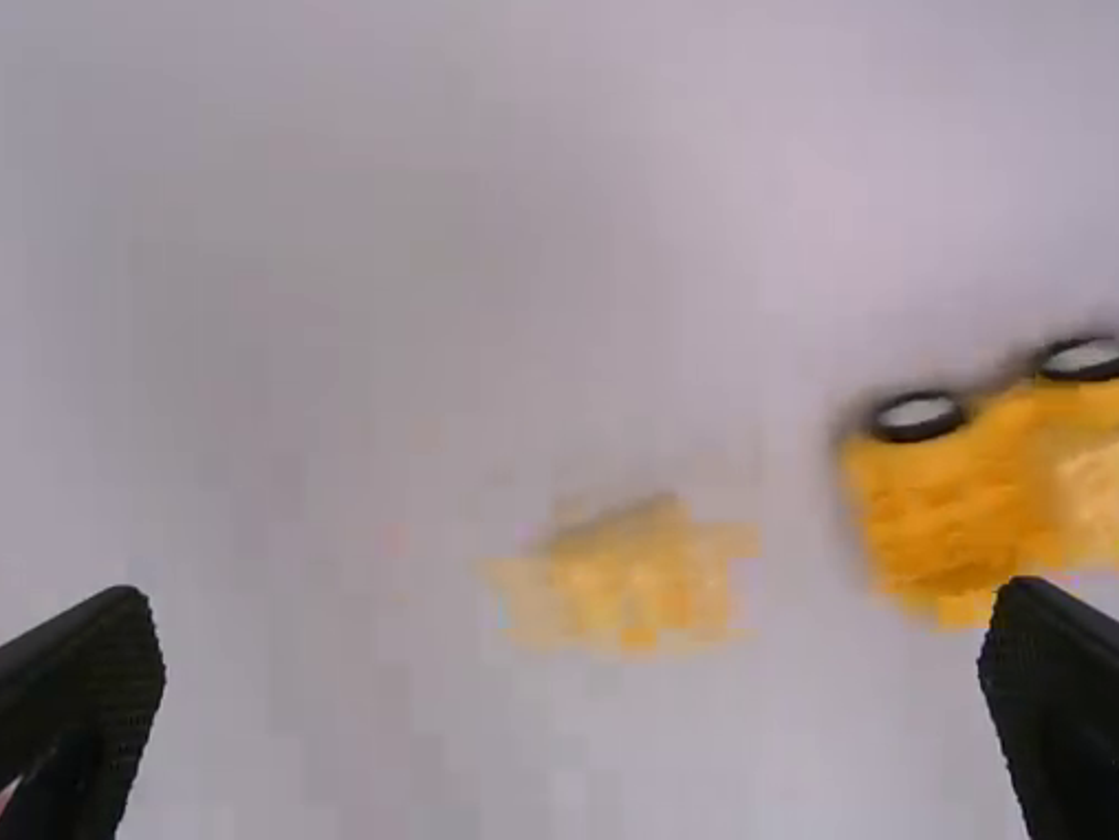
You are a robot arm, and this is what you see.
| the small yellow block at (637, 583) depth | 238 millimetres |
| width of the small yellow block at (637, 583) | 47 millimetres |
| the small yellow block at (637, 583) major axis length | 75 millimetres |
